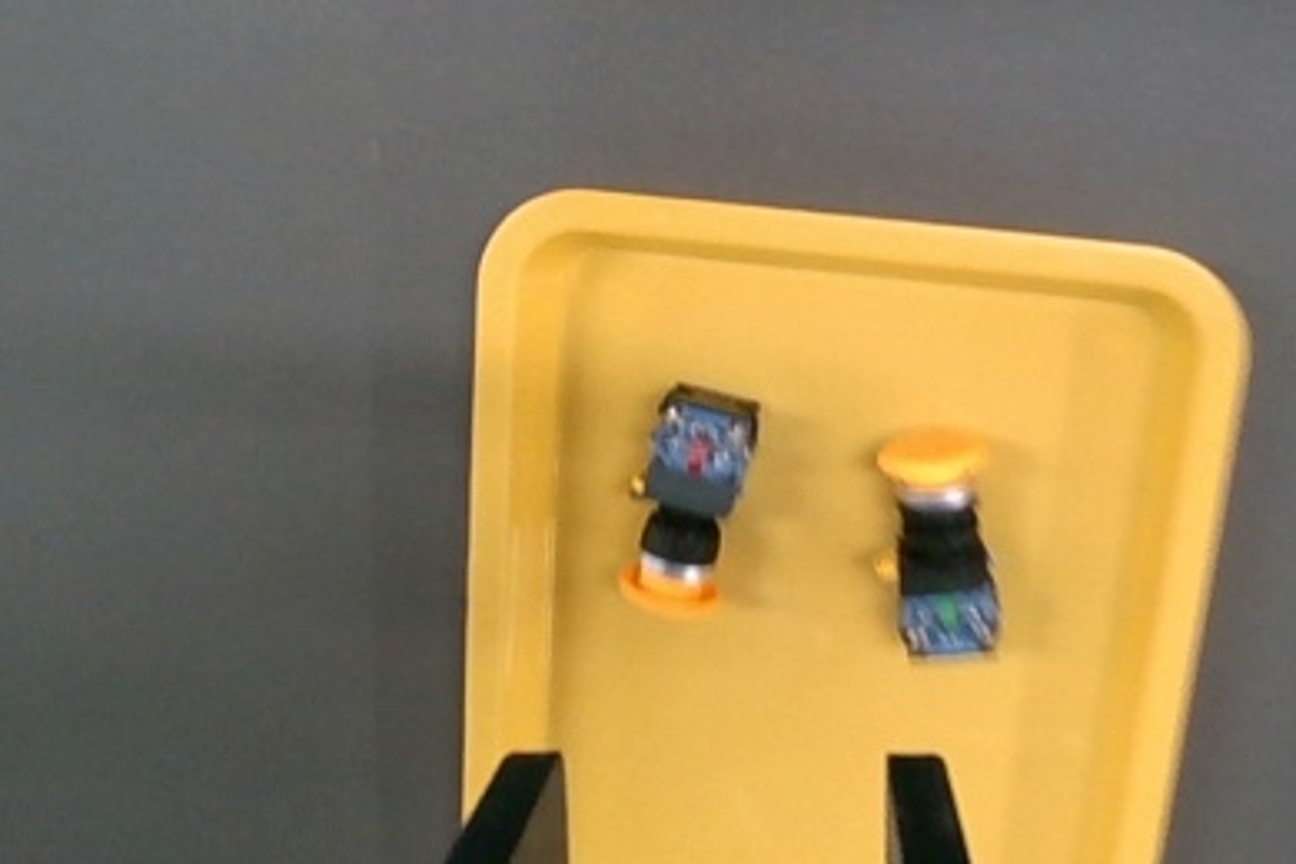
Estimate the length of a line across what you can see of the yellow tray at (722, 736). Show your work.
Real size ≈ 26.5 cm
Edges: (468, 602), (1189, 672)
Size in pixels = √((1189 - 468)² + (672 - 602)²) = 724 px
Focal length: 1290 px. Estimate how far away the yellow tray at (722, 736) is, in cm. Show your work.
Depth = focal length · real size / size in pixels = 1290 · 26.5 / 724 = 47.2 cm
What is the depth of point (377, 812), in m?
0.539
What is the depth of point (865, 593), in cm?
49.4
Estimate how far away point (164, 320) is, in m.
0.503
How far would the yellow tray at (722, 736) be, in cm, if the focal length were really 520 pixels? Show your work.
Depth = focal length · real size / size in pixels = 520 · 26.5 / 724 = 19.0 cm
